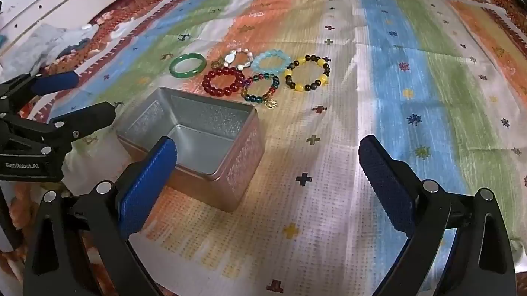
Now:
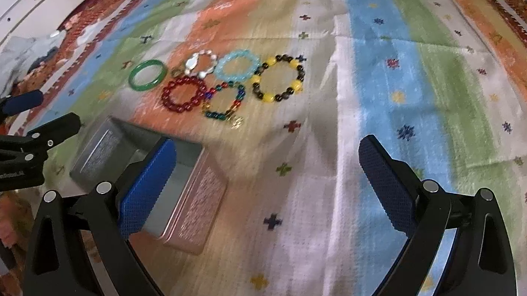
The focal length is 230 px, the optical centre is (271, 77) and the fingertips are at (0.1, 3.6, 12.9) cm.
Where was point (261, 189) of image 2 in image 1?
[293, 155]
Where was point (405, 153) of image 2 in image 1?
[413, 135]
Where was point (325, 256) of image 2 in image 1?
[348, 212]
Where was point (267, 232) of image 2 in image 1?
[298, 187]
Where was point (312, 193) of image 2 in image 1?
[337, 158]
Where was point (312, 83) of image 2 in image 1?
[336, 79]
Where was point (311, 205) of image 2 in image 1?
[336, 168]
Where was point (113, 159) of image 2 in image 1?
[155, 128]
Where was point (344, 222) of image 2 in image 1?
[363, 185]
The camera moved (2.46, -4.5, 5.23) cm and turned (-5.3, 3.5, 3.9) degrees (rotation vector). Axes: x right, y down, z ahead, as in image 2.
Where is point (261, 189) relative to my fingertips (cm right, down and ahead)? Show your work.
Match in image 1: (293, 155)
Lens distortion: too large to triangulate
Depth ≈ 20.2 cm
Right of the camera ≈ -0.9 cm
Down from the camera ≈ 10.8 cm
From the fingertips = (right, down, depth) - fingertips = (-0.9, 10.8, 20.2) - (0.1, 3.6, 12.9) = (-1.0, 7.2, 7.3) cm
Is that point where the fingertips would close? no
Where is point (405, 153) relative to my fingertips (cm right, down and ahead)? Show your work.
Match in image 1: (413, 135)
Lens distortion: too large to triangulate
Depth ≈ 20.9 cm
Right of the camera ≈ 14.6 cm
Down from the camera ≈ 8.3 cm
From the fingertips = (right, down, depth) - fingertips = (14.6, 8.3, 20.9) - (0.1, 3.6, 12.9) = (14.5, 4.7, 8.0) cm
Is that point where the fingertips would close? no
